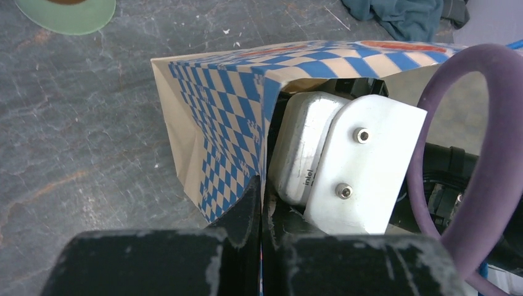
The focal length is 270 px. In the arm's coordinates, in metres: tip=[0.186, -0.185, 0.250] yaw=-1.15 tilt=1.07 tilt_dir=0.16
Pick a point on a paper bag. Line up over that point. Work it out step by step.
Paper bag: pixel (235, 81)
Spot straight below the gripper: (262, 182)
Error right in the picture ~ -0.025 m
Error up in the picture ~ 0.044 m
Picture right, in the arm's axes = (cos(yaw), sin(yaw)) = (cos(-1.15), sin(-1.15)) = (0.408, -0.913)
Picture up, in the arm's axes = (-sin(yaw), cos(yaw)) = (0.913, 0.408)
Move = error right * picture right + error up * picture up = -0.025 * (0.408, -0.913) + 0.044 * (0.913, 0.408) = (0.030, 0.041) m
Target = tip + move = (0.186, -0.185) + (0.030, 0.041) = (0.216, -0.144) m
Length of the move = sqrt(0.030**2 + 0.041**2) = 0.051 m
Lined up before moving (within 0.02 m)? 0.051 >= 0.02, so no
